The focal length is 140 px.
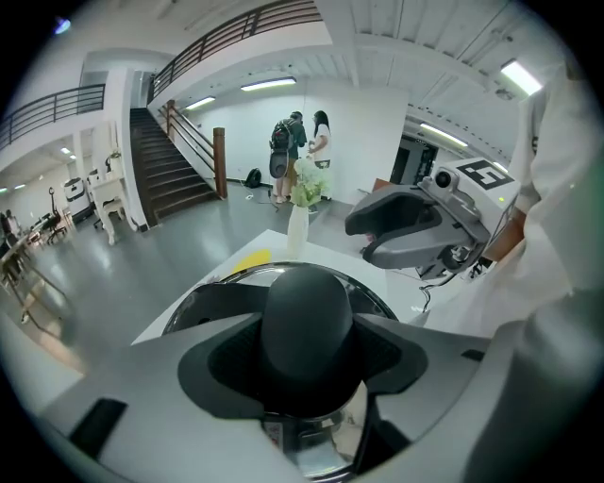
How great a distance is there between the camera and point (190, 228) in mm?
1574

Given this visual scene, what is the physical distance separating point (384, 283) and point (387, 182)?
2617 mm

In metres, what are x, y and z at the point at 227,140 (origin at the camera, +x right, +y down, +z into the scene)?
(-2.062, -2.805, 3.069)

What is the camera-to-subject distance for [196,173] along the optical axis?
2329 millimetres

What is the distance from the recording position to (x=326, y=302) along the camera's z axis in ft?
0.334

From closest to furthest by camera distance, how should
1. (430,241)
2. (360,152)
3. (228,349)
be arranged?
(228,349) < (430,241) < (360,152)

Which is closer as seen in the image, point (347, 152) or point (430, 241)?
point (430, 241)

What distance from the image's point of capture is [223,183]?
2.361m

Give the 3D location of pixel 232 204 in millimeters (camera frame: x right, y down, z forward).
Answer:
(-1285, -712, 2347)

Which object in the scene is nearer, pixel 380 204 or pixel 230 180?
pixel 380 204

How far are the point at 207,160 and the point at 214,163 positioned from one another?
1.325 feet

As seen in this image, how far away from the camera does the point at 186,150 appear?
2303 millimetres

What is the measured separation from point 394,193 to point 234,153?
172.30 inches

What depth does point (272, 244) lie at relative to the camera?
0.628 metres

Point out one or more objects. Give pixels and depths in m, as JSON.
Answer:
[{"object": "plastic knob", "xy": [307, 312], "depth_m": 0.096}]

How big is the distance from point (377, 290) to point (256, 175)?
12.183 feet

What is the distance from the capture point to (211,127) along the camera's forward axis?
2.977 metres

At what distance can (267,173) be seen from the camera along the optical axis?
325.4 centimetres
